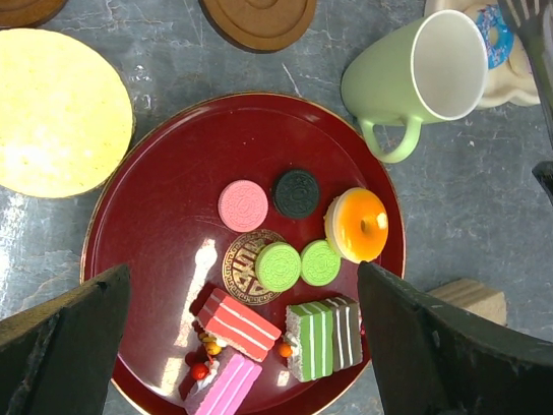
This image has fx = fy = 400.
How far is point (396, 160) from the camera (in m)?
0.322
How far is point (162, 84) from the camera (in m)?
0.317
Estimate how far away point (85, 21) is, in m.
0.292
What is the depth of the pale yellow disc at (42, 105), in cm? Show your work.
Real size ≈ 10.3 cm
Endpoints: (2, 186), (75, 40)
Size in the image = √((75 - 2)² + (186 - 40)²) = 163 px
Distance = focal length · real size / size in the image = 400 · 10.3 / 163 = 25.3 cm
